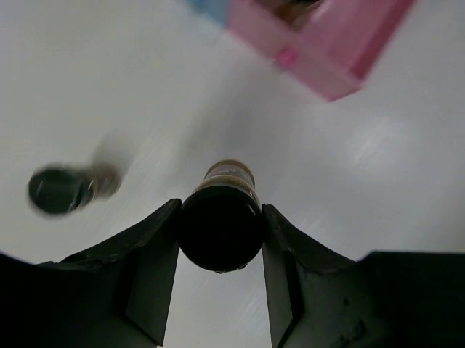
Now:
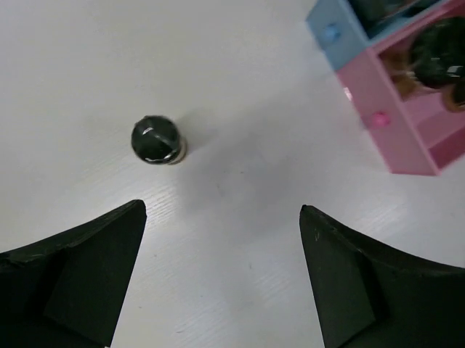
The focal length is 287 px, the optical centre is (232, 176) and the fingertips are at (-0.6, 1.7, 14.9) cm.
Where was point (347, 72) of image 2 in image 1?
[236, 22]
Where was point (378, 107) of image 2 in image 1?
[279, 45]
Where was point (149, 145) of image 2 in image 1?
[45, 193]
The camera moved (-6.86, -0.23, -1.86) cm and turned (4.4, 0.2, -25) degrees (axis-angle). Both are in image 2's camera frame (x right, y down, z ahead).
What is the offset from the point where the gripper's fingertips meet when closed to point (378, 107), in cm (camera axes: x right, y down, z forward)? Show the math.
Same point in image 1: (279, 45)
Lens distortion: small
Without the rotation = (279, 45) rotated by (-4.4, -0.2, 25) degrees = (322, 101)
Parallax in x = 322 - 378 = -56 px
Pixels from centre = 322 - 232 = 90 px
Depth = (focal length · move right - pixels from centre · move ahead) / parallax = (287 · (-6.86) - 90 · (-1.86)) / (-56) = (-1968.82 - (-167.4)) / (-56) = -1801.42 / (-56) = 32.2 cm
Right of the camera ≈ 16.7 cm
Down from the camera ≈ -7.8 cm
Offset = (right, down, depth) - fingertips = (16.7, -7.8, 32.2) - (-0.6, 1.7, 14.9) = (17.3, -9.5, 17.3) cm
Is that point where the fingertips would close? no
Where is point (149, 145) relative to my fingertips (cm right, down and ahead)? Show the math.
Same point in image 1: (45, 193)
Lens distortion: small
Without the rotation = (45, 193) rotated by (-4.4, -0.2, 25) degrees = (50, 134)
Parallax in x = 50 - 149 = -99 px
Pixels from centre = 50 - 232 = -182 px
Depth = (focal length · move right - pixels from centre · move ahead) / parallax = (287 · (-6.86) - (-182) · (-1.86)) / (-99) = (-1968.82 - 338.52) / (-99) = -2307.34 / (-99) = 23.3 cm
Right of the camera = (x - centre x) · depth / focal length = (149 - 232) · 23.3 / 287 = -6.7 cm
Down from the camera = (y - centre y) · depth / focal length = (145 - 176) · 23.3 / 287 = -2.5 cm
Offset = (right, down, depth) - fingertips = (-6.7, -2.5, 23.3) - (-0.6, 1.7, 14.9) = (-6.1, -4.2, 8.4) cm
Is that point where the fingertips would close? no
